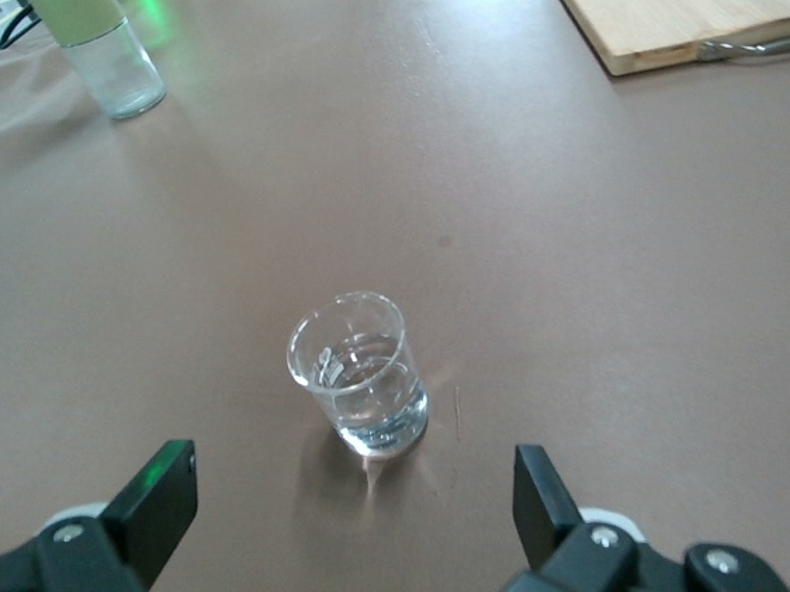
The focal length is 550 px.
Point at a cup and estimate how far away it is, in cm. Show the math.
Pixel: (350, 359)
Opposite edges: (317, 308), (419, 435)
Span in the image = √((419 − 317)² + (435 − 308)²) = 163 px
Actual span ≈ 7.2 cm
Distance from the camera = focal length × actual span ÷ span in the image = 550 × 7.2 ÷ 163 = 24.3 cm
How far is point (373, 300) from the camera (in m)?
0.25
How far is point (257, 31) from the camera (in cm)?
67.2
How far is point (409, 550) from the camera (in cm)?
21.0
